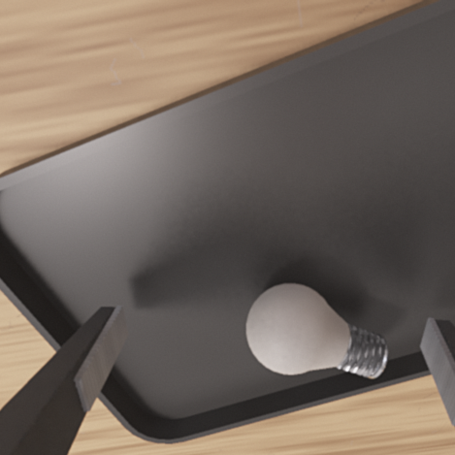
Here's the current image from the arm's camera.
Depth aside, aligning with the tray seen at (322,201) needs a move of 13 millimetres to the right and 35 millimetres up.
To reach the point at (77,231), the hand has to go left.
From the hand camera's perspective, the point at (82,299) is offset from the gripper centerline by 2 millimetres up.
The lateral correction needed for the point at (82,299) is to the left.
